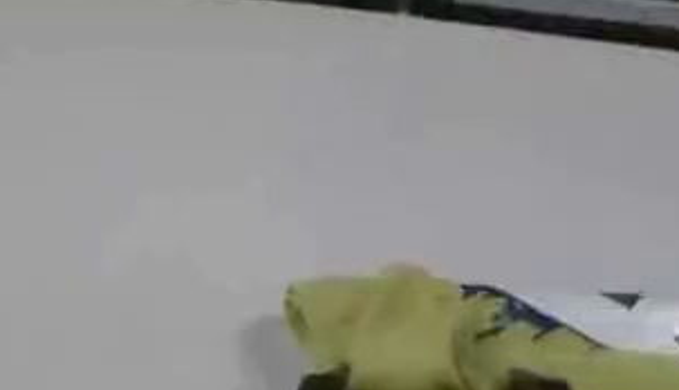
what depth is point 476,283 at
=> ~296 mm
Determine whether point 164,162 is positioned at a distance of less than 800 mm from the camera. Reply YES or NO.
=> YES
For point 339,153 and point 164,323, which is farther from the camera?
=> point 339,153
